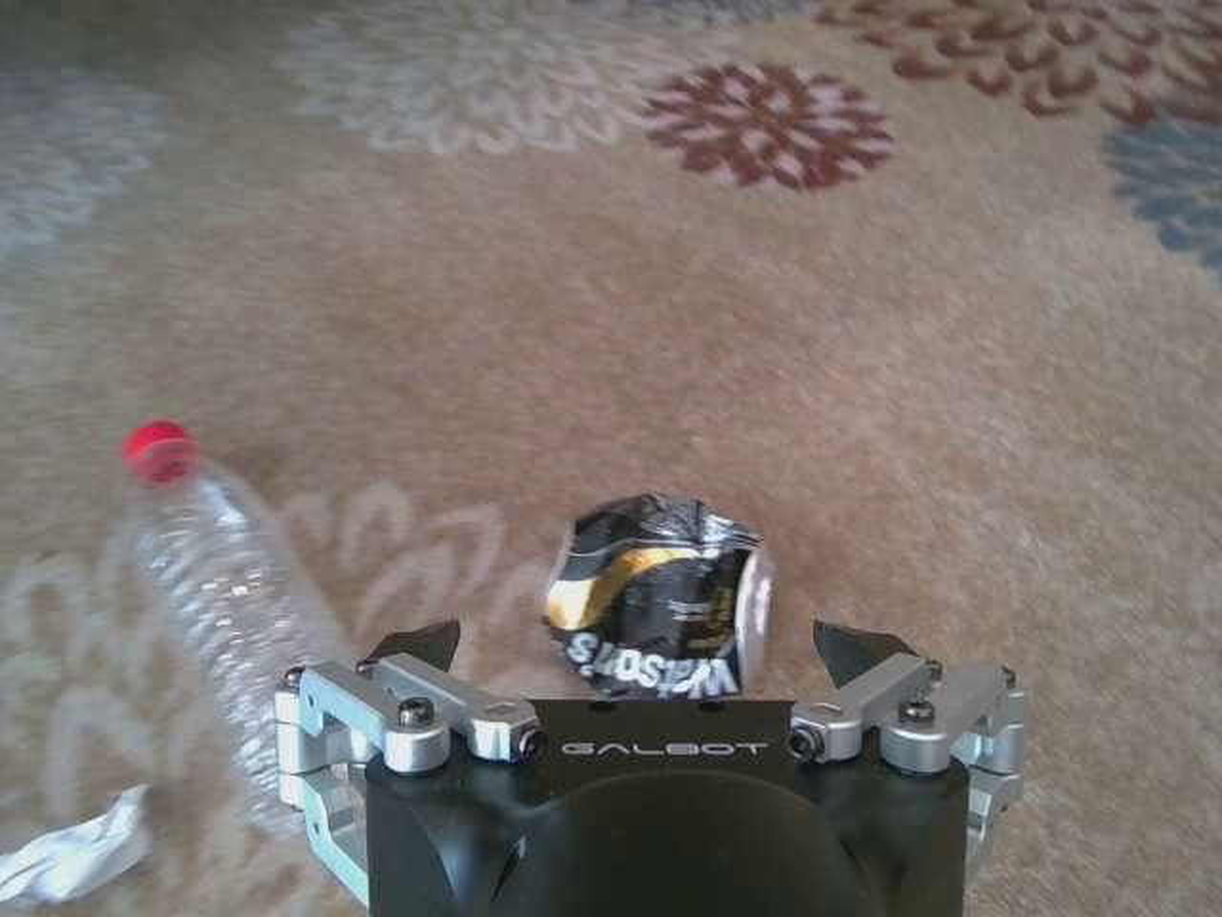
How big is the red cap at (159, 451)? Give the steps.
Physical size ≈ 3.0 cm
Edge pixels: (147, 425), (173, 478)
Apparent size = √((173 - 147)² + (478 - 425)²) = 59 px
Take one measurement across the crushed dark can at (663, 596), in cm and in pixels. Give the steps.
Physical size ≈ 9.4 cm
Edge pixels: (550, 590), (768, 603)
Apparent size = √((768 - 550)² + (603 - 590)²) = 218 px
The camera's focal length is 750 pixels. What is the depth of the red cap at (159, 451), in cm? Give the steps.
Distance from the camera = focal length · physical size / apparent size = 750 · 3.0 / 59 = 38.1 cm
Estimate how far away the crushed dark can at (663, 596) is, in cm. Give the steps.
Distance from the camera = focal length · physical size / apparent size = 750 · 9.4 / 218 = 32.3 cm
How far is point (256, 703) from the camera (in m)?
0.333
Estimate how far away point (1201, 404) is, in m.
0.441
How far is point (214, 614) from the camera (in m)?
0.362
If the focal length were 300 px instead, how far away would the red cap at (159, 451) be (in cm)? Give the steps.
Distance from the camera = focal length · physical size / apparent size = 300 · 3.0 / 59 = 15.3 cm
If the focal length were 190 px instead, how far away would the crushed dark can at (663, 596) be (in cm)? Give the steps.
Distance from the camera = focal length · physical size / apparent size = 190 · 9.4 / 218 = 8.2 cm
